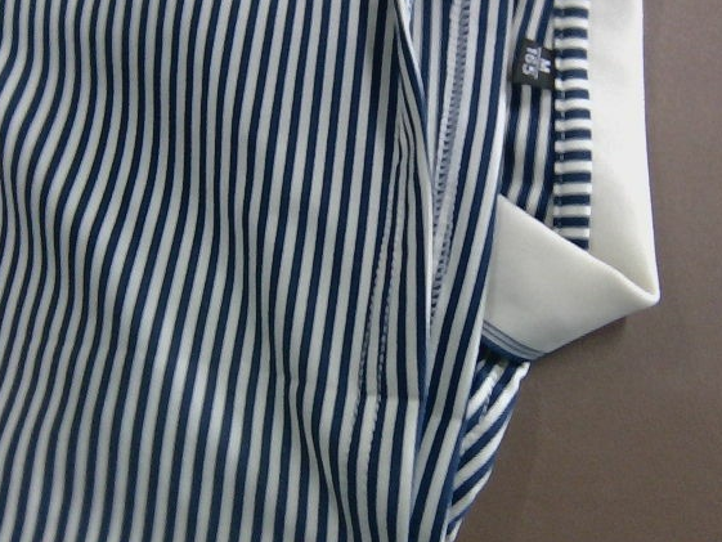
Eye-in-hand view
Q1. What's the distance from my viewpoint to the point at x=174, y=537?
A1. 17.9cm

Q2. What's the distance from my viewpoint to the point at x=588, y=130?
A2. 18.7cm

Q3. What's the distance from my viewpoint to the point at x=18, y=428?
A3. 18.4cm

Q4. What's the distance from my viewpoint to the point at x=193, y=305?
A4. 18.9cm

Q5. What's the distance from my viewpoint to the point at x=31, y=273?
A5. 19.4cm

Q6. What's the distance from my viewpoint to the point at x=299, y=534?
A6. 17.9cm

